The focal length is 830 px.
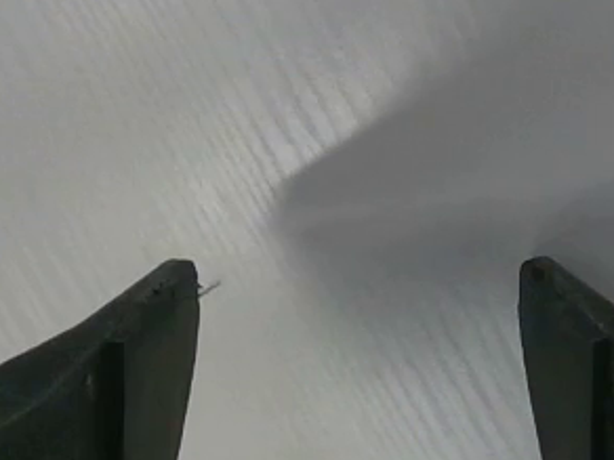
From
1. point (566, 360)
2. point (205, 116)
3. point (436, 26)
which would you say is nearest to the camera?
point (566, 360)

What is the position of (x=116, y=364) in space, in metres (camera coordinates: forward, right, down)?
(0.102, -0.023, 0.016)

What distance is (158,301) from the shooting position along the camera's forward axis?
4.85 inches

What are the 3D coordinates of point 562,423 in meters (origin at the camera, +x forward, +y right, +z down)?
(0.118, 0.037, 0.028)

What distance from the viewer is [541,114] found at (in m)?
0.14

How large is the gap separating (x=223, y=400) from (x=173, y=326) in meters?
0.06

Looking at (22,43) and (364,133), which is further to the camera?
(22,43)

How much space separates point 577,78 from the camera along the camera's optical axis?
13.3cm

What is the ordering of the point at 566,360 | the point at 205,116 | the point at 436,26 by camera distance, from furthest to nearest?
1. the point at 205,116
2. the point at 436,26
3. the point at 566,360

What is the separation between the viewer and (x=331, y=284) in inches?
6.46

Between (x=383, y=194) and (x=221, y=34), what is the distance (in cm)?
4.3

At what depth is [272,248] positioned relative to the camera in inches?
6.55

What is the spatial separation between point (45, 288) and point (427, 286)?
0.296 feet

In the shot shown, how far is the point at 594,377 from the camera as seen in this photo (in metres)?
0.10

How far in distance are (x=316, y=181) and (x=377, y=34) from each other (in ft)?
0.10

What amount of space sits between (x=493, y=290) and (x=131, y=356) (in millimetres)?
72

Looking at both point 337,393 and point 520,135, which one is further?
point 337,393

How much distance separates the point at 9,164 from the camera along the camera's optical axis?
18.5 centimetres

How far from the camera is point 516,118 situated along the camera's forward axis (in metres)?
0.14

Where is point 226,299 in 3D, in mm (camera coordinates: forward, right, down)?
(175, -17, 14)

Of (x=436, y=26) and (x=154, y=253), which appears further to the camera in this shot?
(x=154, y=253)

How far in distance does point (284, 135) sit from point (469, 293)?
4.6 centimetres

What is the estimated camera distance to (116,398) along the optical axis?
102mm
